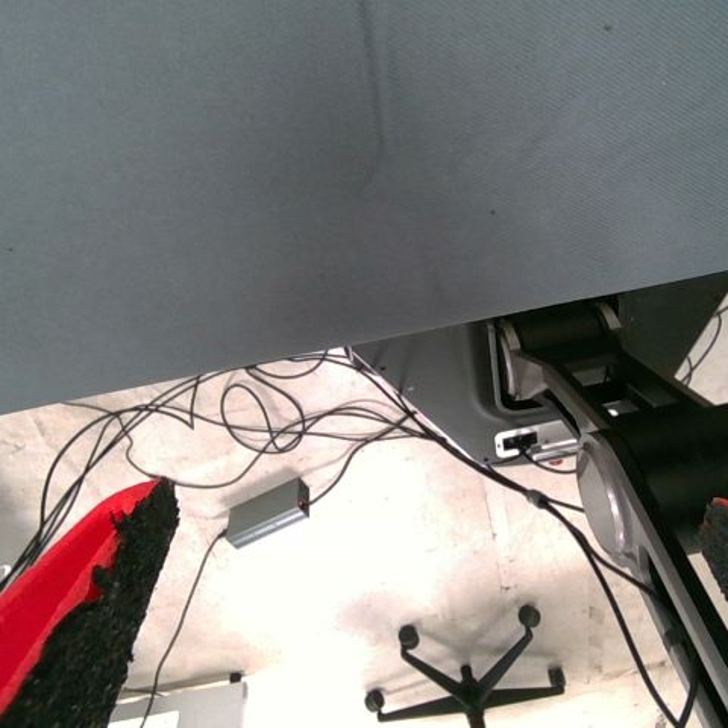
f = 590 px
Q: How wide does the grey box seen at (276, 508) measure?
A: My estimate is 0.10 metres.
Q: Along whichever side is longest, how long is the grey box seen at (276, 508)?
A: I'd put the grey box seen at (276, 508) at 0.22 metres.
Q: Report the depth value at the grey box seen at (276, 508).
A: Maybe 1.42 metres.
